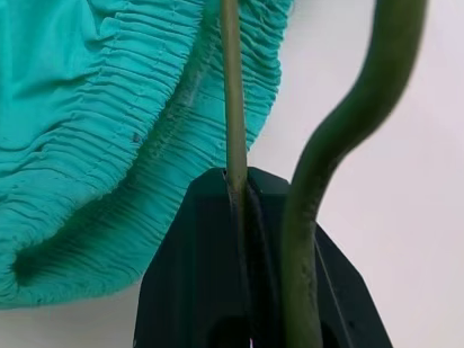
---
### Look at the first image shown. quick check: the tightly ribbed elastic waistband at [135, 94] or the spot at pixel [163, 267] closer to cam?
The spot at pixel [163, 267].

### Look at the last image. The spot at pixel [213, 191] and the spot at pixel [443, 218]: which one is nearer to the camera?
The spot at pixel [213, 191].

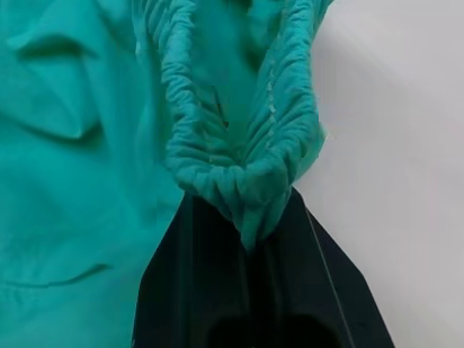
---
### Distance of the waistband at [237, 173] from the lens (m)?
0.063 m.

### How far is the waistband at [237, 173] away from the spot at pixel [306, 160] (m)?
0.012 m.

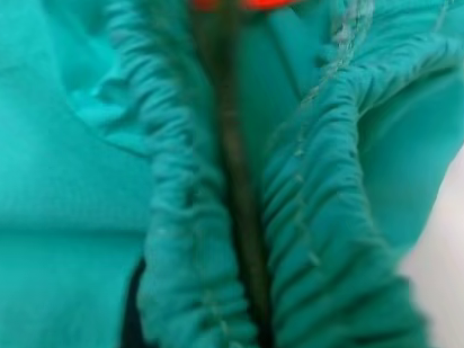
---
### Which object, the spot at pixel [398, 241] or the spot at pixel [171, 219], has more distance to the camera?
The spot at pixel [398, 241].

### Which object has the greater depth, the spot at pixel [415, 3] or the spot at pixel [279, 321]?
The spot at pixel [415, 3].

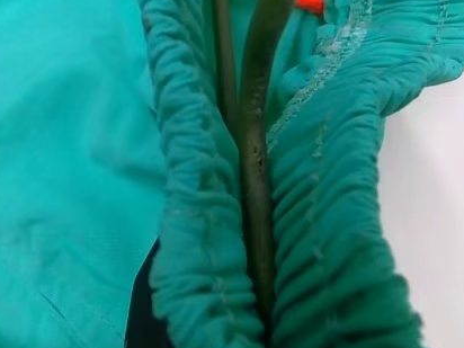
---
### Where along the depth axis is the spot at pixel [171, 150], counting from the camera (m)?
0.062 m.

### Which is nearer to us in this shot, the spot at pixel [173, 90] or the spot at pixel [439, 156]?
The spot at pixel [173, 90].

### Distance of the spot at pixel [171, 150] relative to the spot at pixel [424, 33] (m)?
0.084 m.

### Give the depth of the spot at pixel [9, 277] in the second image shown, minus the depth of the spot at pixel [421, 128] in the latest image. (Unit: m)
-0.085 m.

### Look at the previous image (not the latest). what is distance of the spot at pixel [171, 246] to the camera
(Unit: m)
0.082 m.

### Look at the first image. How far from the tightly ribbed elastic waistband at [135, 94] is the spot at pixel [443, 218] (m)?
0.193 m.

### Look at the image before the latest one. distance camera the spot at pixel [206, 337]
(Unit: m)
0.084 m.

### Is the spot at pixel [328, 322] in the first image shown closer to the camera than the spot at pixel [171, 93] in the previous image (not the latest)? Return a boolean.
True

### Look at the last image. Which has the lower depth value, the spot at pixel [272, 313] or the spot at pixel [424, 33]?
The spot at pixel [272, 313].

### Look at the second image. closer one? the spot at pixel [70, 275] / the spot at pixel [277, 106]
The spot at pixel [277, 106].

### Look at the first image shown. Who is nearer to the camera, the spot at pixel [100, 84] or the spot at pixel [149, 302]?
The spot at pixel [149, 302].

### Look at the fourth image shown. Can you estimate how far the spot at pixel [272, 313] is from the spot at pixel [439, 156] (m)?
0.164 m.

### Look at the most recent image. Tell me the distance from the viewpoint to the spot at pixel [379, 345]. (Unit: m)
0.072 m.

